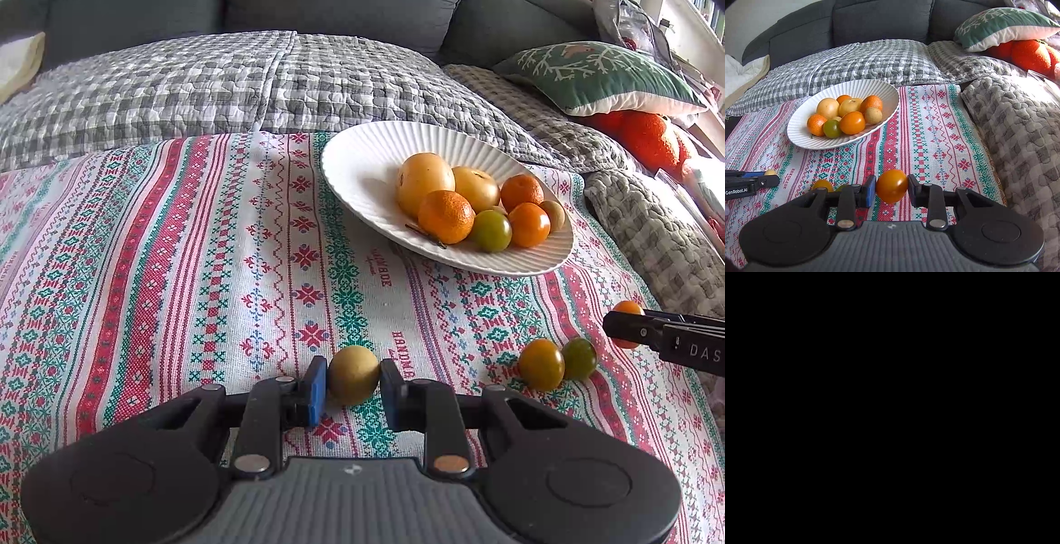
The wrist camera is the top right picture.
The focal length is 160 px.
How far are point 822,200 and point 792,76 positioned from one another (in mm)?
512

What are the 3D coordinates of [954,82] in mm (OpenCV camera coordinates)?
(134, -128, 297)

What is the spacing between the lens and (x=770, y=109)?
0.383m

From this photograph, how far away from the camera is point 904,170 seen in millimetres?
196

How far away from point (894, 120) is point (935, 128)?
7.2 cm

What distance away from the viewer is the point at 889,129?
10.08 inches

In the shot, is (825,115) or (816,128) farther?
(825,115)

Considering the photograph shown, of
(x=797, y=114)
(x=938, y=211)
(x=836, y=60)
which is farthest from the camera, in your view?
(x=836, y=60)

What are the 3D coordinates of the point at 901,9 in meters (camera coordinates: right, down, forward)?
(0.053, -0.676, 0.578)

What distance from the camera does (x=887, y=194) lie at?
5.00 inches

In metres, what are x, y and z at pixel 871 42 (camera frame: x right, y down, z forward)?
(-0.103, -0.508, 0.672)

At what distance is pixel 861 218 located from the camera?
0.501 feet

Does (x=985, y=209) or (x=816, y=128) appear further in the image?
(x=816, y=128)

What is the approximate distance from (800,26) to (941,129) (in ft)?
3.703

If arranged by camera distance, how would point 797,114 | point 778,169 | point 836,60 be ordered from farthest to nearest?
point 836,60
point 797,114
point 778,169

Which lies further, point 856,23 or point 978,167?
point 856,23

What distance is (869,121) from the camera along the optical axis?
8.42 inches

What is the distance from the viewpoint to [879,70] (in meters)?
0.355

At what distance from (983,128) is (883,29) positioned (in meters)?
0.727

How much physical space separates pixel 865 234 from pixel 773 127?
16.08 inches

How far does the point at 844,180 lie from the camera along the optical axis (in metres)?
0.198

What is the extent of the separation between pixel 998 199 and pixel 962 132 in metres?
0.123

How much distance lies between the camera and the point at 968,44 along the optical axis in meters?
0.326
